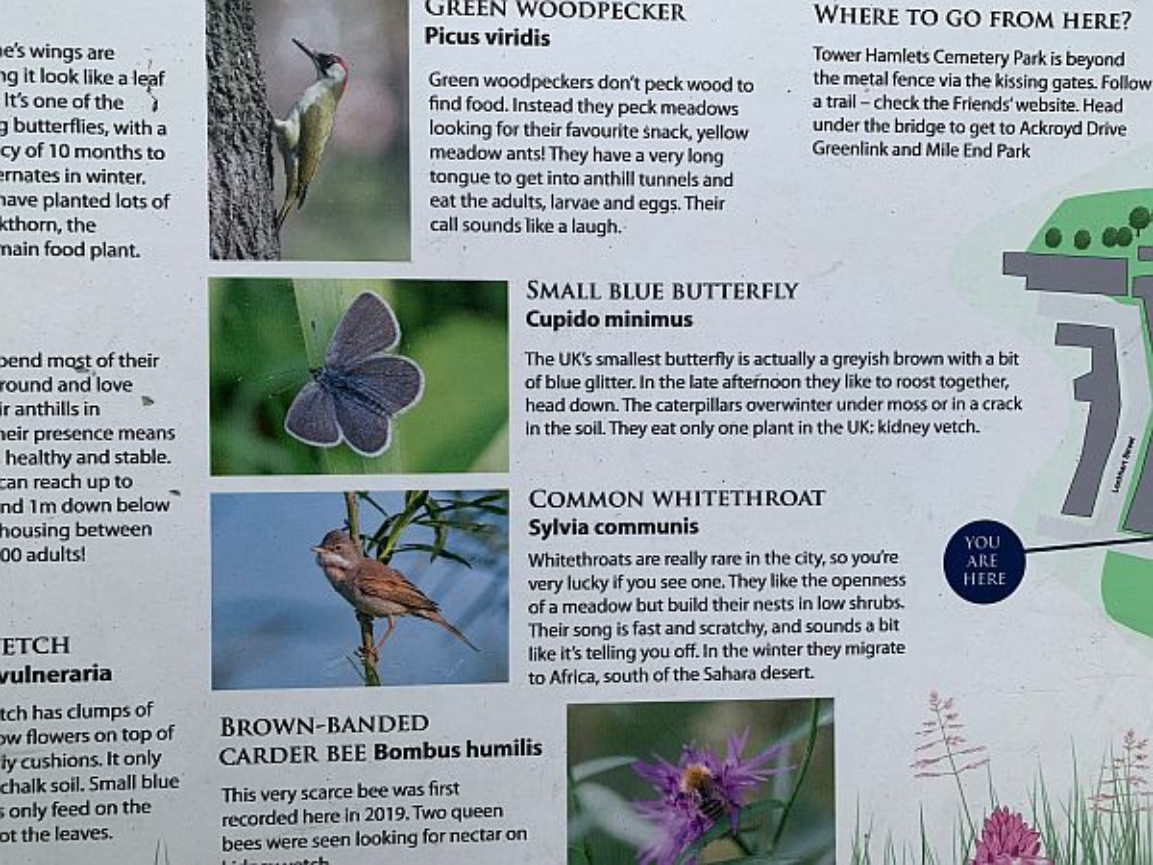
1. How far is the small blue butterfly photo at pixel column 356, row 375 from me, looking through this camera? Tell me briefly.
Approximately 717 millimeters.
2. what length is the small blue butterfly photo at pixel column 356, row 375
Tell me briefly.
Approximately 100 millimeters.
